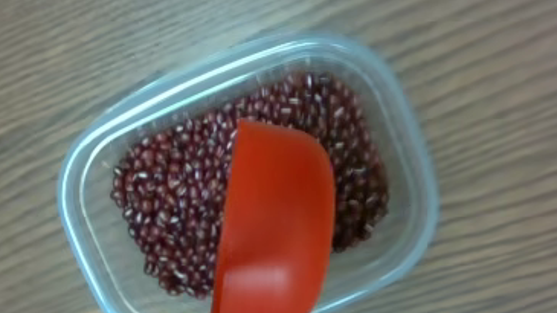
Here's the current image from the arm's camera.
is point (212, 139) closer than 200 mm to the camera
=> No
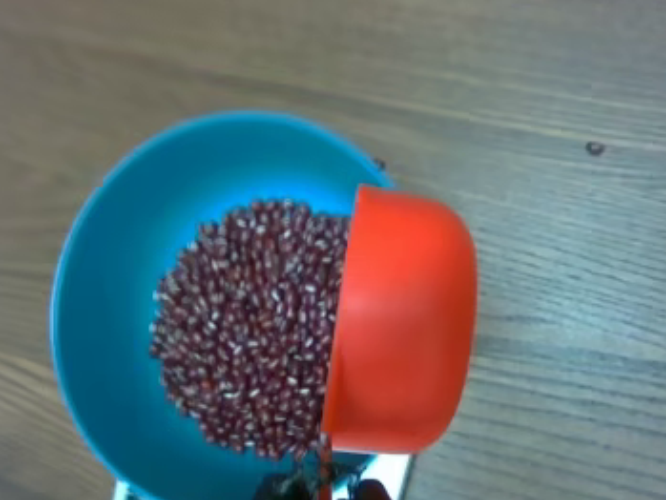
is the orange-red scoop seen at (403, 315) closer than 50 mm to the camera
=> No
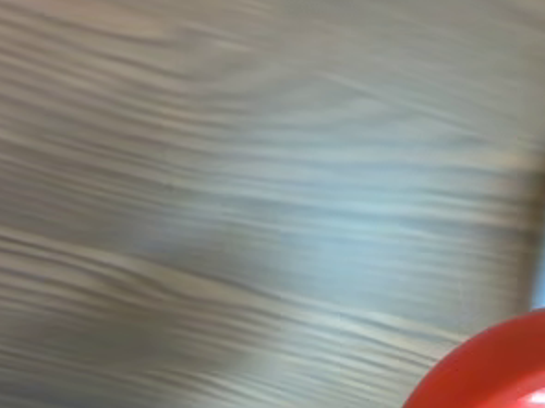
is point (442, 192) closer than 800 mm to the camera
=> Yes
